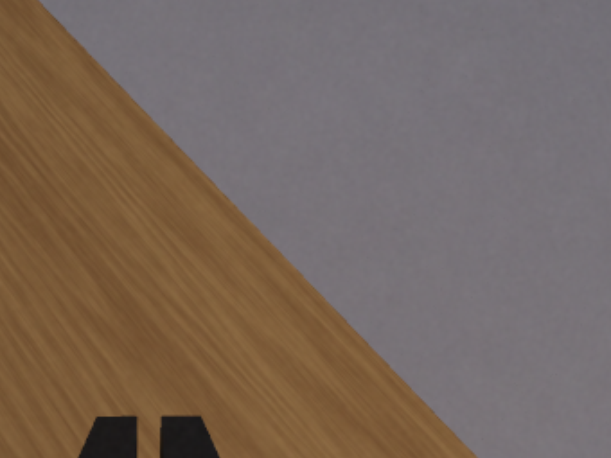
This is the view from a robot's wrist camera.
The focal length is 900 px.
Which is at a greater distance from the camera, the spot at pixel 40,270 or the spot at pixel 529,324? spot at pixel 529,324
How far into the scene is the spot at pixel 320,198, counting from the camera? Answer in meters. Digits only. 1.53
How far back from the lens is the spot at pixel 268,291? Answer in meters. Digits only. 0.37
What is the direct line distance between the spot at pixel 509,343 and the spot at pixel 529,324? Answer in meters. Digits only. 0.05
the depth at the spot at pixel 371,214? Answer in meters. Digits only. 1.53
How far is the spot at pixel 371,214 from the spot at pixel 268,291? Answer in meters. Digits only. 1.17
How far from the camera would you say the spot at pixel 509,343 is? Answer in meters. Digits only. 1.44
